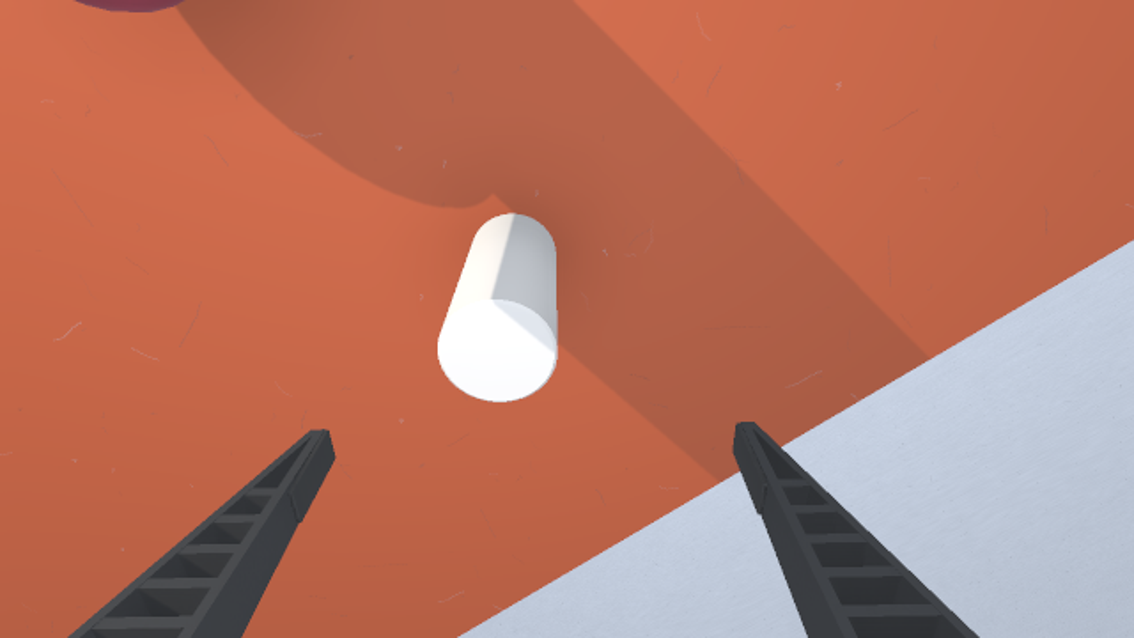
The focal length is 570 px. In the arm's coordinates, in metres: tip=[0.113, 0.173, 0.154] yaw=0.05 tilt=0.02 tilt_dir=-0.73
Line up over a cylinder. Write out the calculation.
Cylinder: at (504, 312)
Spot straight below the gripper: (539, 295)
Offset right in the picture ≈ -0.006 m
Offset up in the picture ≈ 0.030 m (as if seen from straight overhead; perspective puts the point's pixel below the landing spot)
Picture right, in the arm's axes = (cos(yaw), sin(yaw)) = (cos(0.05), sin(0.05)) = (0.999, 0.050)
Picture up, in the arm's axes = (-sin(yaw), cos(yaw)) = (-0.050, 0.999)
Move = offset right × picture right + offset up × picture up = -0.006 × (0.999, 0.050) + 0.030 × (-0.050, 0.999) = (-0.007, 0.030) m
New position = tip + move = (0.113, 0.173) + (-0.007, 0.030) = (0.106, 0.203) m
Distance to move = √((-0.007)² + 0.030²) = 0.031 m
Lined up to begin with (within 0.02 m)? 0.031 ≥ 0.02, so no
